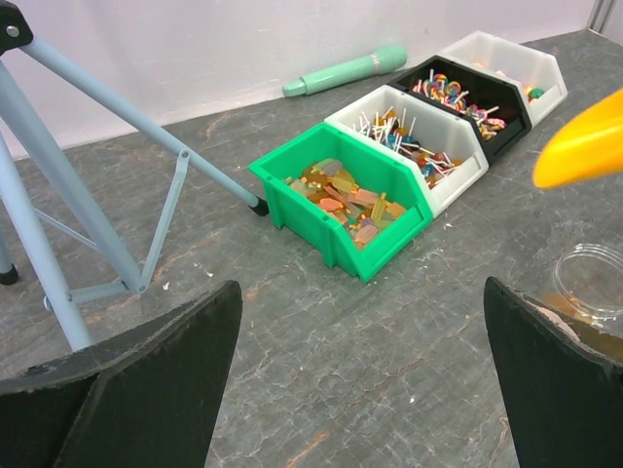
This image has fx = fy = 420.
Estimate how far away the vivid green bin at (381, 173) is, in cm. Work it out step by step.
Real span ~ 18.5 cm
Edge pixels: (289, 141), (396, 254)
Apparent span = sqrt((396 - 289)**2 + (254 - 141)**2) = 156 px
Distance from the camera = focal length * real span / apparent span = 420 * 18.5 / 156 = 49.8 cm
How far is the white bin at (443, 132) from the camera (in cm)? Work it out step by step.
Real span ~ 18.6 cm
Edge pixels: (366, 95), (470, 186)
Apparent span = sqrt((470 - 366)**2 + (186 - 95)**2) = 138 px
Distance from the camera = focal length * real span / apparent span = 420 * 18.6 / 138 = 56.6 cm
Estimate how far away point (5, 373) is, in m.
0.395
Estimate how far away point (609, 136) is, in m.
0.257
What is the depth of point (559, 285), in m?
0.458
